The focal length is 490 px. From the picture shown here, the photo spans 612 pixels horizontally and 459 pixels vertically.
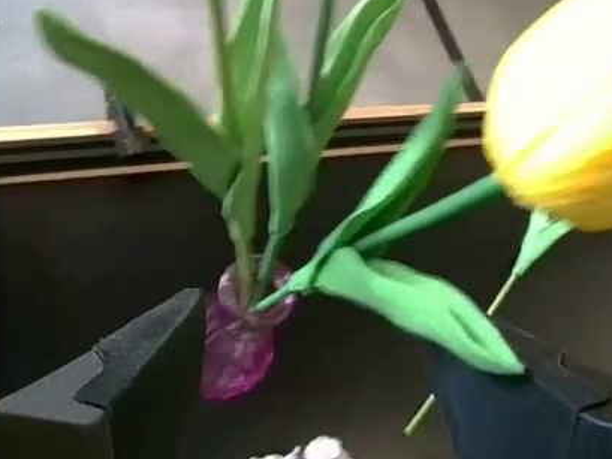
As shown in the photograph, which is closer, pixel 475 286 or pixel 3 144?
pixel 3 144

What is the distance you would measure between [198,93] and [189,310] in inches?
59.85

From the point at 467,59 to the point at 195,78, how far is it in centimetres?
111.3

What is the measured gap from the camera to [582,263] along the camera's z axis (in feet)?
1.580

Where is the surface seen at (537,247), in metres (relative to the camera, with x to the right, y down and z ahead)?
(0.206, 0.016, 0.447)

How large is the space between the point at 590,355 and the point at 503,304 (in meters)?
0.089

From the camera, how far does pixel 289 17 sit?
1782 mm

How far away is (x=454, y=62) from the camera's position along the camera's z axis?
1.947 m

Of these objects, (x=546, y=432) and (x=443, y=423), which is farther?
(x=443, y=423)

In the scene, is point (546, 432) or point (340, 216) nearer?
point (546, 432)

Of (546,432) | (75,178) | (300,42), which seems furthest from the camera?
(300,42)

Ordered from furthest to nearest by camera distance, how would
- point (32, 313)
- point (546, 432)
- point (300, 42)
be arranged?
1. point (300, 42)
2. point (32, 313)
3. point (546, 432)

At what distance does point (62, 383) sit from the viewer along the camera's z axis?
6.1 centimetres

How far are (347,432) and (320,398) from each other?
1.19 inches

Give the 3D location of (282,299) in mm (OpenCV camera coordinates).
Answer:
(-11, 32, 222)

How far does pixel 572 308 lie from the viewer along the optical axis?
455mm

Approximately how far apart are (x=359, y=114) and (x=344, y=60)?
29.7cm

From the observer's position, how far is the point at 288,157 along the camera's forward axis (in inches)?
6.89

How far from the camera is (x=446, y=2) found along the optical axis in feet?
6.921

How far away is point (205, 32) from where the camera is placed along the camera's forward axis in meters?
1.627

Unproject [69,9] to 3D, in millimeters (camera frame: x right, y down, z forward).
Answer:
(-762, -709, 1504)

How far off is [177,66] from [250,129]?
1.515 meters

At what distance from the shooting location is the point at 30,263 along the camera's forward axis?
33.3cm
